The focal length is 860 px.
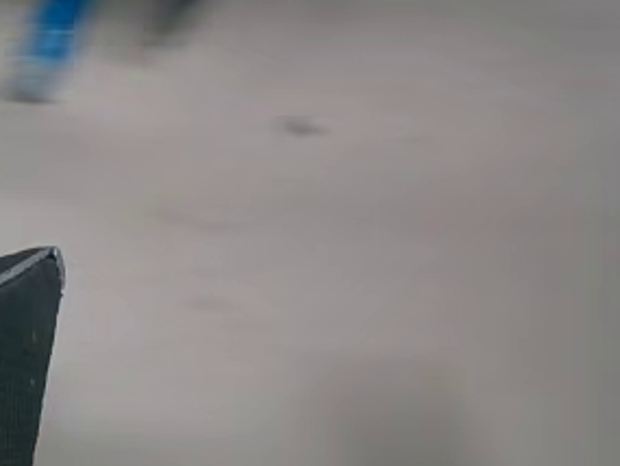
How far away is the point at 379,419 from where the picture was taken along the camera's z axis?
0.142 metres

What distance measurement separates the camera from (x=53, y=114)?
182 millimetres

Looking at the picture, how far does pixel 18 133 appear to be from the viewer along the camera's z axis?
17.9cm

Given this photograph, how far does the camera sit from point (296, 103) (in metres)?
0.184

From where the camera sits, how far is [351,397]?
14.4cm

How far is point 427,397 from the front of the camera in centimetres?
14.4

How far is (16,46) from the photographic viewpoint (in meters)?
0.193

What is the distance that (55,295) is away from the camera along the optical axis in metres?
0.099

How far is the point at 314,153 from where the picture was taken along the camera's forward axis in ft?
0.579

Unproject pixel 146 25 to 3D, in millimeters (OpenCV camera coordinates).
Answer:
(-37, -48, 196)
